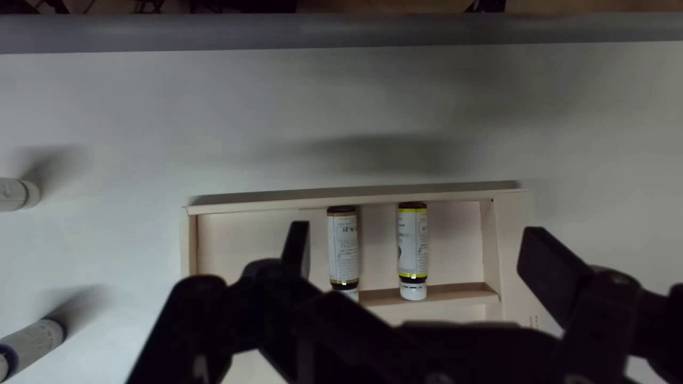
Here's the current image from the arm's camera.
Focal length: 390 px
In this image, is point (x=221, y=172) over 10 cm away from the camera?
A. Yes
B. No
A
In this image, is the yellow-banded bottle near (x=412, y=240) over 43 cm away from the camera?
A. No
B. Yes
A
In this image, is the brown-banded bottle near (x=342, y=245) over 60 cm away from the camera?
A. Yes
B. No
B
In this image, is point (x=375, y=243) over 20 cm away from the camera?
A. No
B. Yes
B
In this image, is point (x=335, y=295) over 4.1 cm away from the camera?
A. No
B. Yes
B
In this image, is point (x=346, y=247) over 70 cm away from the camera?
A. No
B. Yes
A
